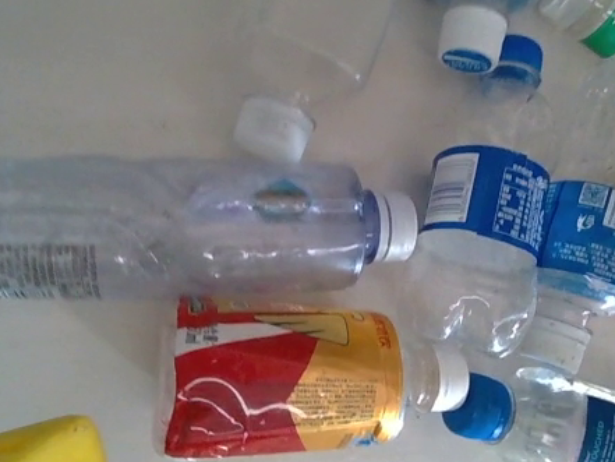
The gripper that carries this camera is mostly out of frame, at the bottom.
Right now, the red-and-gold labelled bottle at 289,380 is 112 mm from the gripper tips.
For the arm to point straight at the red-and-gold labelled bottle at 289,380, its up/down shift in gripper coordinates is 61 mm down.
